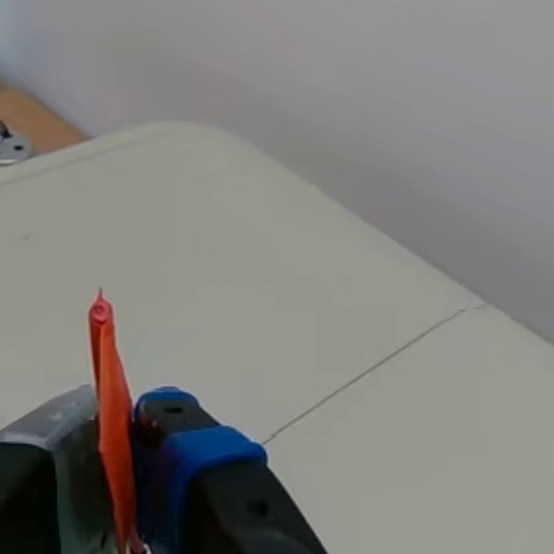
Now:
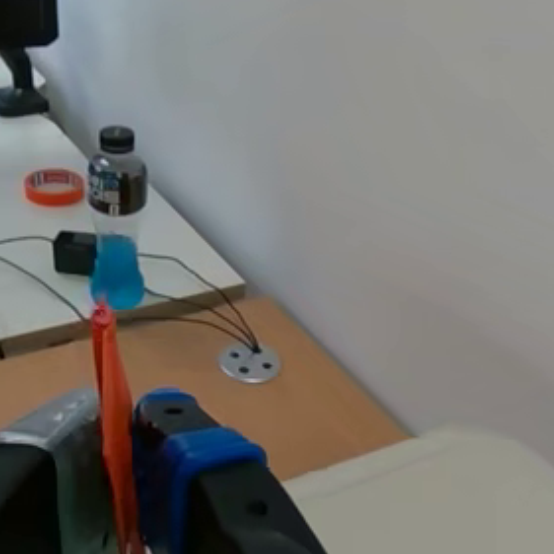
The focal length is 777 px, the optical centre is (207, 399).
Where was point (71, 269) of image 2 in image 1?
out of view
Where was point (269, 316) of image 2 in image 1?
[18, 105]
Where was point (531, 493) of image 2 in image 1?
[229, 164]
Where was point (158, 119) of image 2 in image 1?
out of view
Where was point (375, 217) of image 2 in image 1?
out of view
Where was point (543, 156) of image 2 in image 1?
out of view
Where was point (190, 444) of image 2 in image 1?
on the gripper
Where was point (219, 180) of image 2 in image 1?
out of view
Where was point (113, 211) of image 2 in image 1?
out of view
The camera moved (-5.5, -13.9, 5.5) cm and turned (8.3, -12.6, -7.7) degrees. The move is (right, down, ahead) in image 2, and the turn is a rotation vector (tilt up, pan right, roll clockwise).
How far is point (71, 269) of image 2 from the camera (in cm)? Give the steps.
Same point in image 1: out of view, so can't triangulate
Depth by eye ~ 101.8 cm
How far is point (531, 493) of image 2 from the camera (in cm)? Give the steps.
Same point in image 1: (229, 164)
Lens distortion: small
Corrected for the turn = (229, 164) rotated by (-8.3, 12.6, 7.7) degrees = (424, 293)
Parallax in y = 293 - 493 = -200 px
Pixels from centre = 293 - 399 = -106 px
Depth = (focal length * move down - pixels from centre * move ahead) / parallax = (777 * (-13.9) - (-106) * 5.5) / (-200) = (-10800.3 - (-583)) / (-200) = -10217.3 / (-200) = 51.1 cm
